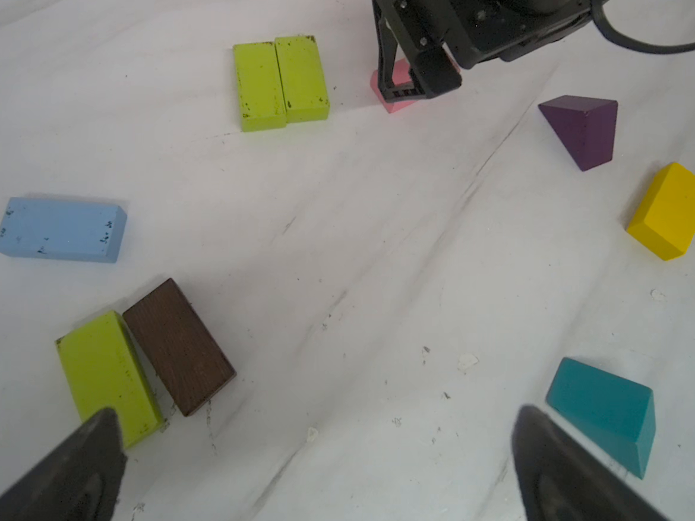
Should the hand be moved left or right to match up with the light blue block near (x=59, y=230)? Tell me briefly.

Left, as far as I can tell.

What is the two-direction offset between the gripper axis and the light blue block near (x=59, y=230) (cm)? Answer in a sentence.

It's 14.2 cm left and 2.4 cm down in the gripper's frame.

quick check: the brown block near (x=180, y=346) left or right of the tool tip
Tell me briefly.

Going by the photo, left.

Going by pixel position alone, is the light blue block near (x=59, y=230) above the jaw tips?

Yes.

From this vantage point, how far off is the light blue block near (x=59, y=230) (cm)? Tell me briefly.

Somewhere near 22.2 cm.

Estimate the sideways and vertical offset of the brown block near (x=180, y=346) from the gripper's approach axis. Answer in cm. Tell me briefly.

It's 6.9 cm left and 6.5 cm down.

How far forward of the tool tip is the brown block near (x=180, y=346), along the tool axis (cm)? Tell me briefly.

Roughly 9.2 cm.

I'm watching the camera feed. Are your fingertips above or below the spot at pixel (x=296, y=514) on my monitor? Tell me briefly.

The fingertips appear above the spot at pixel (x=296, y=514) in the image.

